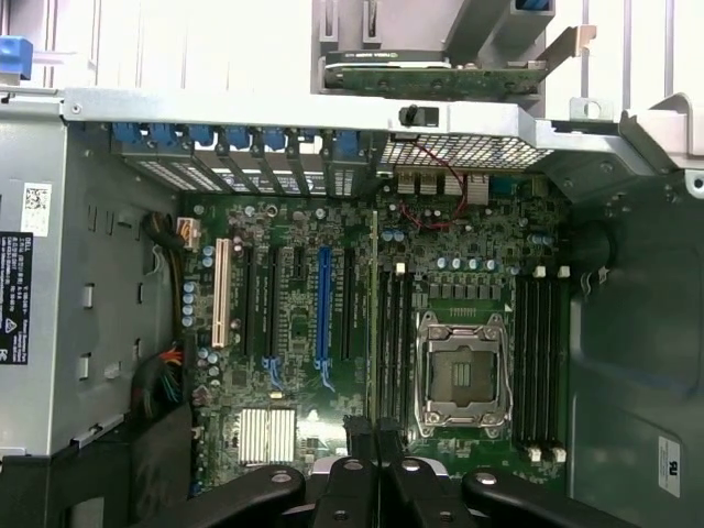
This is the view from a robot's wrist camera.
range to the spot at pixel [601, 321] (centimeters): 33
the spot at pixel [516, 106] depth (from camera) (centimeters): 21
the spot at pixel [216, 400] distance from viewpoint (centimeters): 35
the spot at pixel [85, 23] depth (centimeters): 38
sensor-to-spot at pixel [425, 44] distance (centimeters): 38
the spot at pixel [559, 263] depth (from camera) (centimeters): 36
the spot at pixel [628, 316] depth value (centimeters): 29
